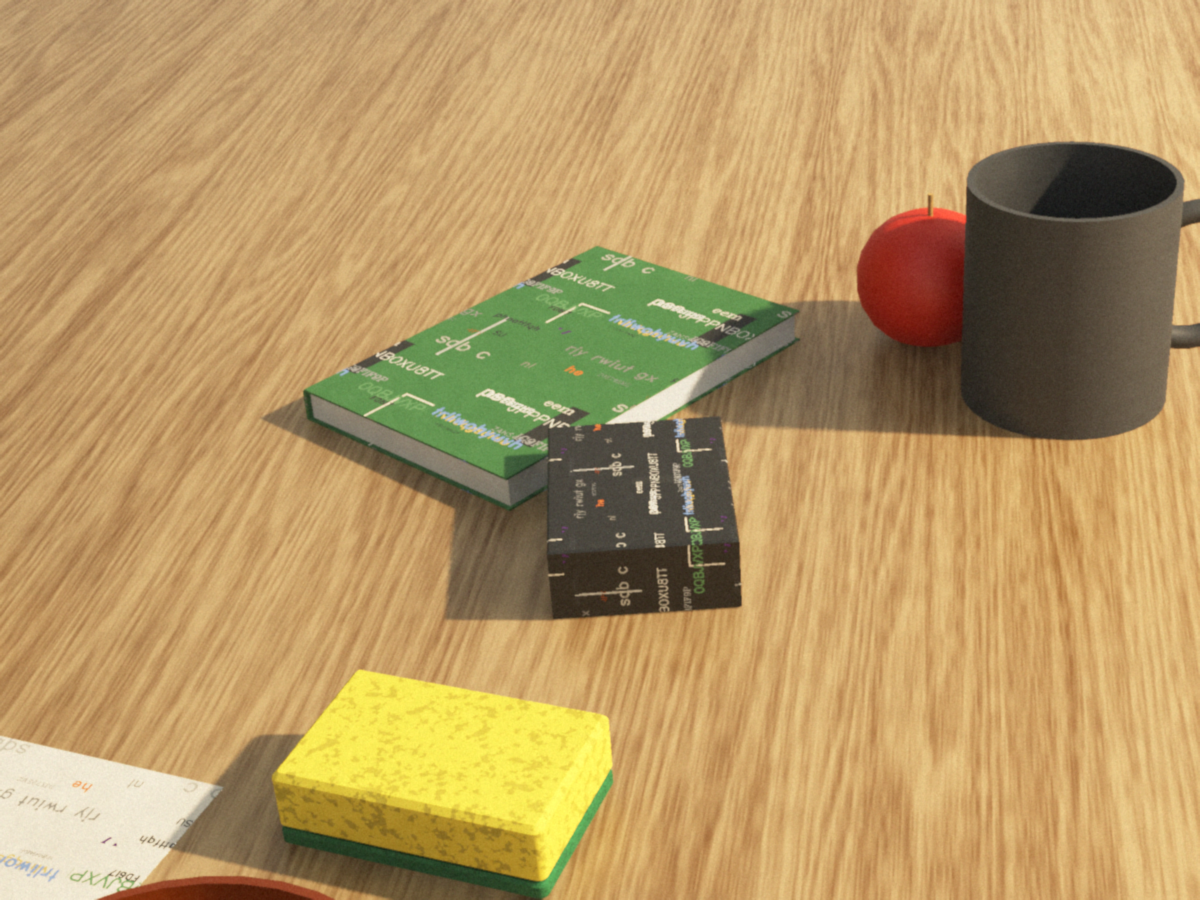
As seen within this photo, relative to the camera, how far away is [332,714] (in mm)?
619

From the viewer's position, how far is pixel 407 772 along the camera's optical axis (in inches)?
23.27

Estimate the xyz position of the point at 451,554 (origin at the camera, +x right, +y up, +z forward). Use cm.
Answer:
(-5.7, -4.0, 74.9)

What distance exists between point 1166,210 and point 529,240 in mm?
361

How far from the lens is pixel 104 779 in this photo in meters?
0.64

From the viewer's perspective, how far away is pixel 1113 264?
2.473ft

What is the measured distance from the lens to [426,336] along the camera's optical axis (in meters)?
0.88

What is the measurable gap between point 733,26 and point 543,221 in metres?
0.34

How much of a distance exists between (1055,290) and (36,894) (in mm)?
437

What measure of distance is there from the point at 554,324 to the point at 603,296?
0.114 feet

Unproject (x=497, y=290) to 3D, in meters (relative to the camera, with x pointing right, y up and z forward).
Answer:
(-0.051, 0.079, 0.956)

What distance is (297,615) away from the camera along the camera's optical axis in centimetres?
71.9

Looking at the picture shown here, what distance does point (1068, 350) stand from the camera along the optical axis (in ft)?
2.53

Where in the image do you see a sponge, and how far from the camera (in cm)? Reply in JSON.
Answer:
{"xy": [446, 782], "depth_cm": 58.6}

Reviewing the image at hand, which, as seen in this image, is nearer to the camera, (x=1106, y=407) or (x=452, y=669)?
(x=452, y=669)

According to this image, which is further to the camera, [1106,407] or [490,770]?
[1106,407]

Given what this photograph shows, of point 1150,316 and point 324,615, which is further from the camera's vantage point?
point 1150,316

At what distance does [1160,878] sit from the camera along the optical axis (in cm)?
56.9
